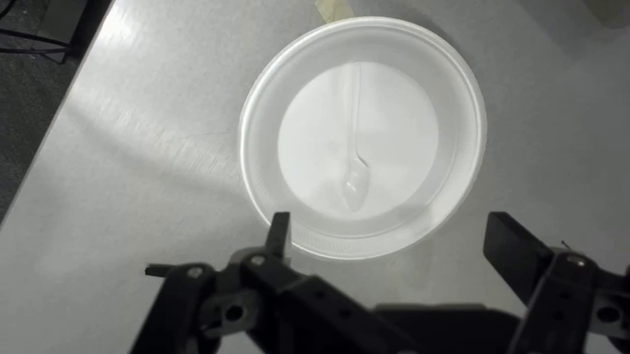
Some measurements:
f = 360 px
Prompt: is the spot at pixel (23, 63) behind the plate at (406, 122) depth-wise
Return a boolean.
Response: True

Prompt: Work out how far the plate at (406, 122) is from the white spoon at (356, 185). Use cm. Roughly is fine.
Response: Roughly 8 centimetres.

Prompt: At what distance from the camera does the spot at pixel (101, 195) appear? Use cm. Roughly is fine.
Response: Roughly 33 centimetres.

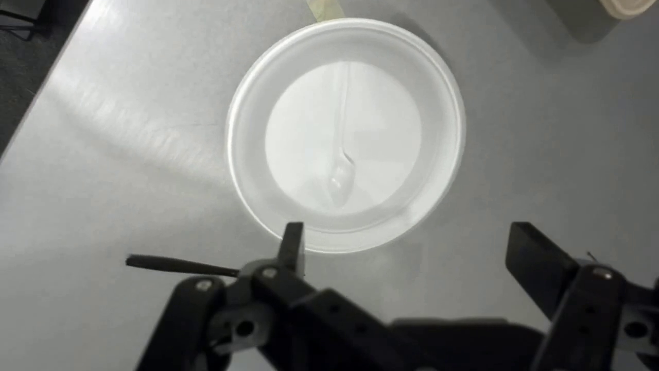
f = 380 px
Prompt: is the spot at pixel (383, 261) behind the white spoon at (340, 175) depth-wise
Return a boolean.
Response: True

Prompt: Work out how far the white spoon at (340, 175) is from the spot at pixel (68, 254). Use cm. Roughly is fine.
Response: Roughly 27 centimetres.

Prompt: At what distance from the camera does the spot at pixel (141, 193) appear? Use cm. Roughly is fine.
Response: Roughly 35 centimetres.

